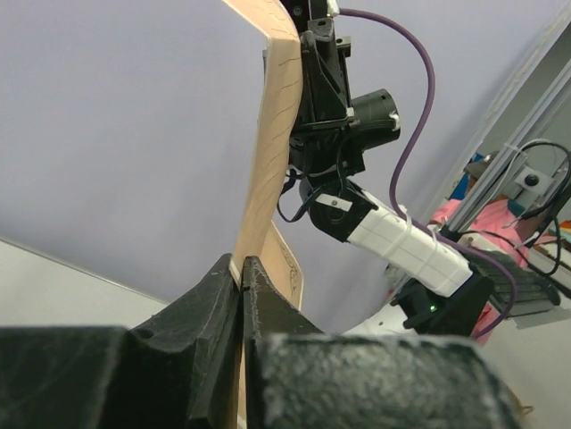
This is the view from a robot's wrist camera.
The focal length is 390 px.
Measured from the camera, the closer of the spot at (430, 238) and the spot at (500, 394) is the spot at (500, 394).
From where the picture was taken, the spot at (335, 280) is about 90.3 centimetres away.
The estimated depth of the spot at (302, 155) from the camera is 41.0 centimetres.
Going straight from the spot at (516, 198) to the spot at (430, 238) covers 38.9 centimetres.
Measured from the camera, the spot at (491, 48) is 78.6 centimetres away.
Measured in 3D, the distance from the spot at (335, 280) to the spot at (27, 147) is 70.8 centimetres.
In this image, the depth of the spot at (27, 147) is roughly 71.5 centimetres.
